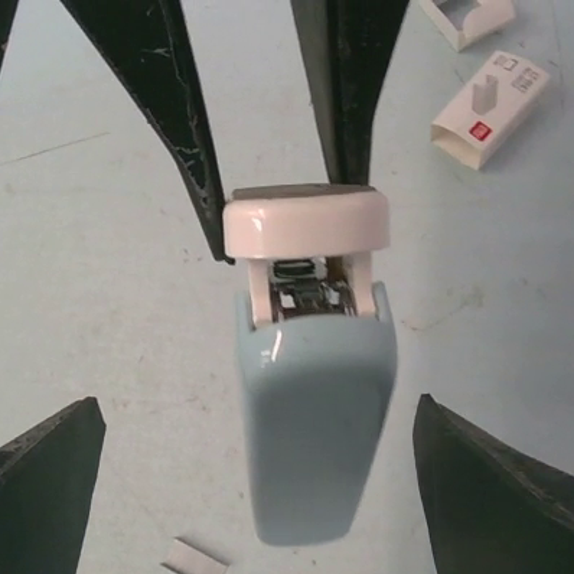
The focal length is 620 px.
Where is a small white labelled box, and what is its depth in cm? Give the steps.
Position in the image: (492, 104)
Edges: (448, 154), (530, 62)
Apparent size = sqrt((530 - 448)^2 + (154 - 62)^2) = 123 px
Physical size: about 5.8 cm
Depth = focal length * physical size / apparent size = 620 * 5.8 / 123 = 29.2 cm
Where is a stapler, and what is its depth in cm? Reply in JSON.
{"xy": [305, 231], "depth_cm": 10.0}
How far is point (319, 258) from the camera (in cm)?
10.6
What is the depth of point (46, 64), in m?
0.357
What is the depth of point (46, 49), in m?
0.360
